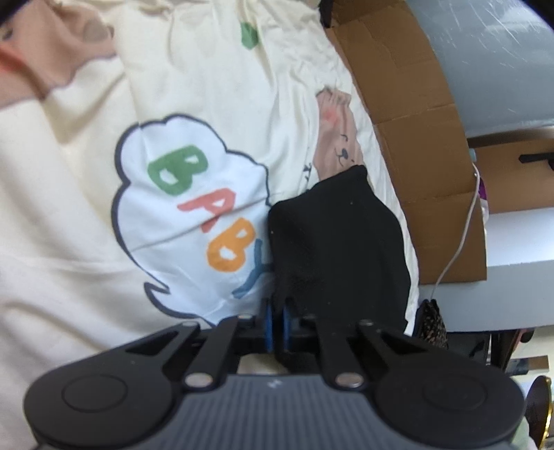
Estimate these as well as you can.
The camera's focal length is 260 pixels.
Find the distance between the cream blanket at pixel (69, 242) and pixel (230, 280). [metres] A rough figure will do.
0.11

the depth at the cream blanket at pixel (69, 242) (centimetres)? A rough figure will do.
9

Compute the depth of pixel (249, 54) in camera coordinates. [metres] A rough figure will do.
0.21

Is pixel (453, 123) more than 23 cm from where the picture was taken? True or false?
True

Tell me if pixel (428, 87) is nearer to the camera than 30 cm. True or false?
False

